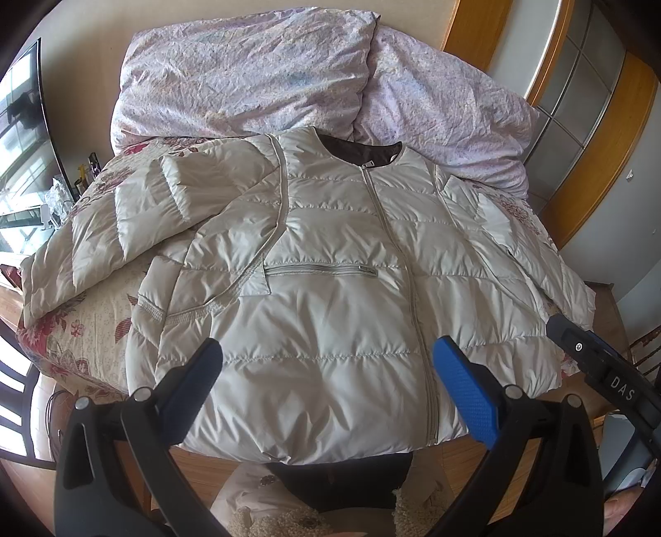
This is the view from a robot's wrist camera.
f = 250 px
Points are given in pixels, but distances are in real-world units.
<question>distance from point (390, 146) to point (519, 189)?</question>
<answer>roughly 45.3 centimeters</answer>
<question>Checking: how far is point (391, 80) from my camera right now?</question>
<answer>Roughly 45.4 centimeters.</answer>
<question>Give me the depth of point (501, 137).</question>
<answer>I'd estimate 50.5 centimeters.</answer>
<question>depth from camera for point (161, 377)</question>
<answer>17.8 centimeters or so.</answer>
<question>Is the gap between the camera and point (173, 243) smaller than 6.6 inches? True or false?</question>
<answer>false</answer>
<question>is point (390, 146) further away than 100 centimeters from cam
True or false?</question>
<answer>false</answer>
